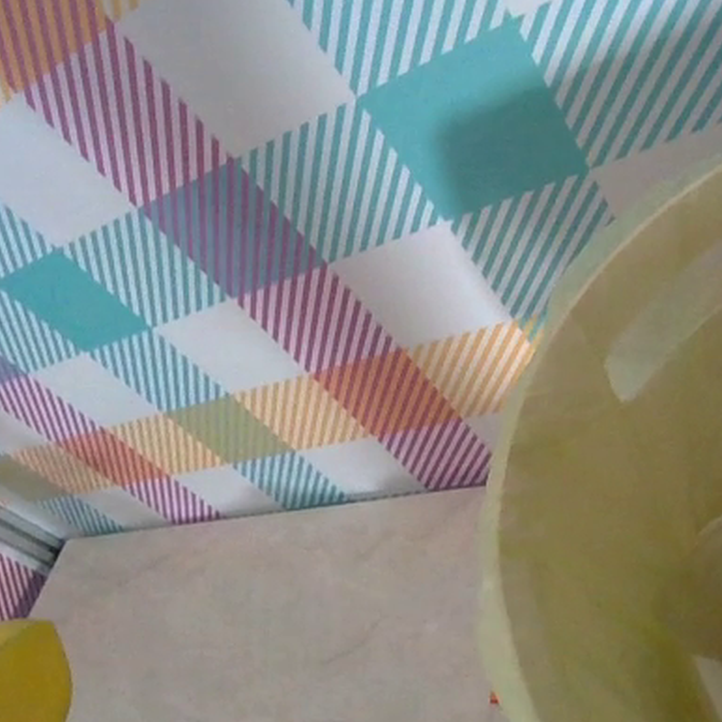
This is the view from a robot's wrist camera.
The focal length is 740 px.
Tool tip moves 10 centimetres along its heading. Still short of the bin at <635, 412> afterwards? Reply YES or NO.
YES
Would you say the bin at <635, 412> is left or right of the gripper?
Pretty sure it's right.
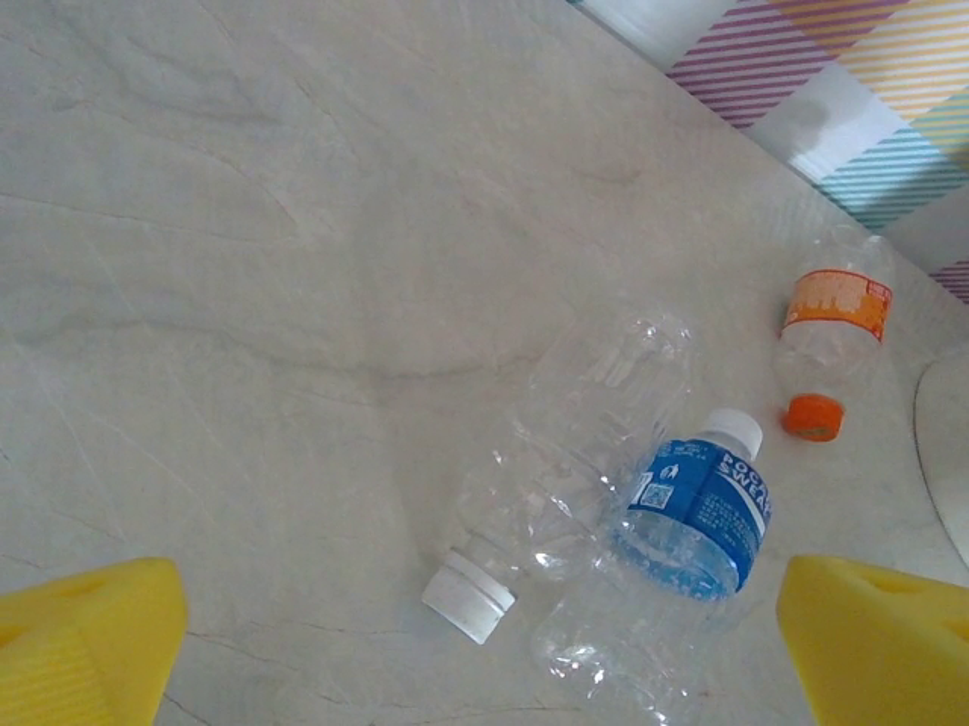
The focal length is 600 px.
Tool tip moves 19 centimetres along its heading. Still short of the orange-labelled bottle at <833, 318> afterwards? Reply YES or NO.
YES
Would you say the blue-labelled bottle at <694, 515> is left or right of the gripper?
Pretty sure it's right.
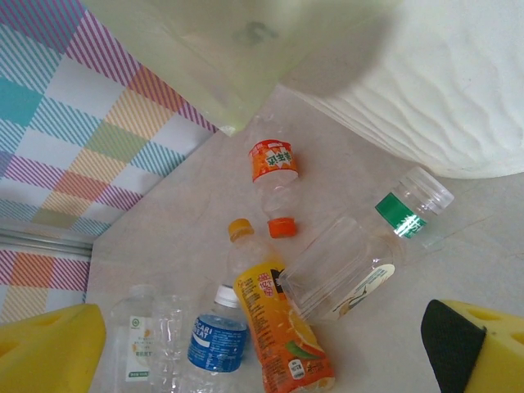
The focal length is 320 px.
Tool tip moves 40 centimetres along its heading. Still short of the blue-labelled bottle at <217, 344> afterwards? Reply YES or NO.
NO
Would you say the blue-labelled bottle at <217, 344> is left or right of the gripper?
Pretty sure it's left.
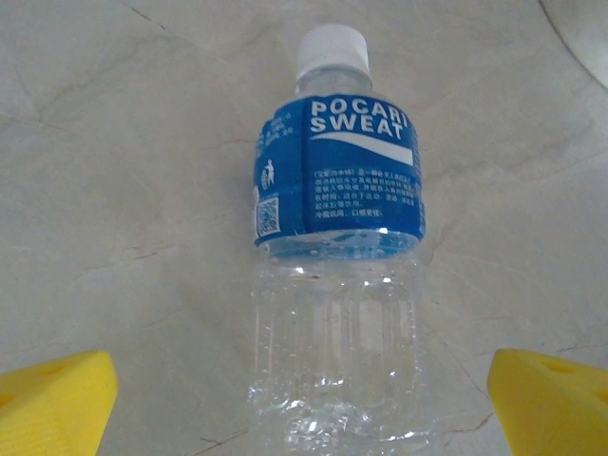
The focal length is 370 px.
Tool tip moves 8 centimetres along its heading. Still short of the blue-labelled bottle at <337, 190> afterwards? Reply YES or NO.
NO
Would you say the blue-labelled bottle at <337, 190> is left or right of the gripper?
Pretty sure it's right.
